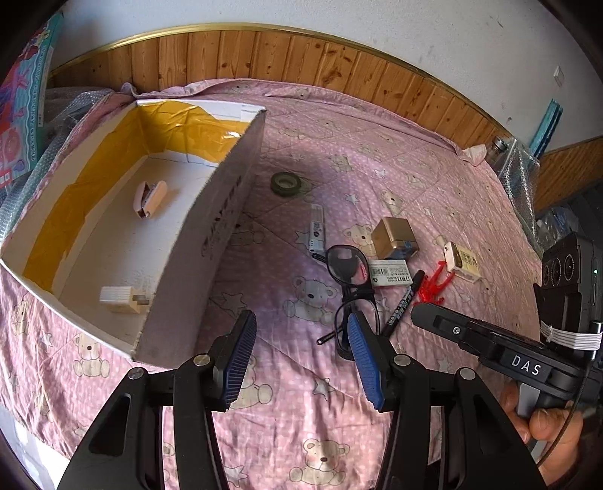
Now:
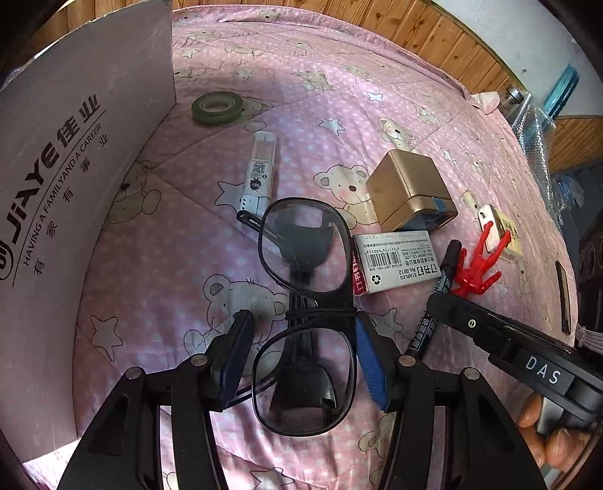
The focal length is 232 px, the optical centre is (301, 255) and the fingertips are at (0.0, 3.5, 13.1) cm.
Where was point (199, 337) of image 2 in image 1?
[291, 303]
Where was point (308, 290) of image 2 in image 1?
[351, 284]
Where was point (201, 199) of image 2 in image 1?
[287, 239]
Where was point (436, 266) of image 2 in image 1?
[409, 278]
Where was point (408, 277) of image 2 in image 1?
[392, 281]
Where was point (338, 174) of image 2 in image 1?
[356, 230]
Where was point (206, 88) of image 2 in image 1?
[274, 166]
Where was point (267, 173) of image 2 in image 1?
[321, 228]
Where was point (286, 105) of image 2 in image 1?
[325, 184]
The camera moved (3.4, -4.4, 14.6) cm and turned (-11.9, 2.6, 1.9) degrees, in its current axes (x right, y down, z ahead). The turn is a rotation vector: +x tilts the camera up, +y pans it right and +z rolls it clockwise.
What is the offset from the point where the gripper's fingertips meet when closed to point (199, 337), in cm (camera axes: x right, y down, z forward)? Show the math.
Match in image 1: (291, 303)
Lens distortion: too large to triangulate
Depth by eye ≈ 11.1 cm
Right of the camera ≈ -5.5 cm
Down from the camera ≈ 4.5 cm
From the fingertips = (right, down, depth) − fingertips = (-5.5, 4.5, 11.1) − (0.0, 3.5, 13.1) = (-5.5, 1.0, -2.0) cm
Would closing now pinch that exact spot? no
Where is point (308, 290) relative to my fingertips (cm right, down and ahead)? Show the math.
Match in image 1: (351, 284)
Lens distortion: small
Corrected for the turn = (351, 284) rotated by (11.9, -2.6, -1.9) degrees = (340, 234)
Disparity in y = 234 − 290 = -56 px
Pixels from centre = 234 − 255 = -21 px
Depth = (focal length × move down − pixels from centre × move ahead) ÷ disparity = (232 × (-4.4) − (-21) × 14.6) ÷ (-56) = (-1020.8 − (-306.6)) ÷ (-56) = -714.2 ÷ (-56) = 12.8 cm
Right of the camera = (x − centre x) × depth ÷ focal length = (308 − 301) × 12.8 ÷ 232 = 0.4 cm
Down from the camera = (y − centre y) × depth ÷ focal length = (290 − 255) × 12.8 ÷ 232 = 1.9 cm
From the fingertips = (right, down, depth) − fingertips = (0.4, 1.9, 12.8) − (0.0, 3.5, 13.1) = (0.4, -1.6, -0.3) cm
Would closing now pinch that exact spot? maybe
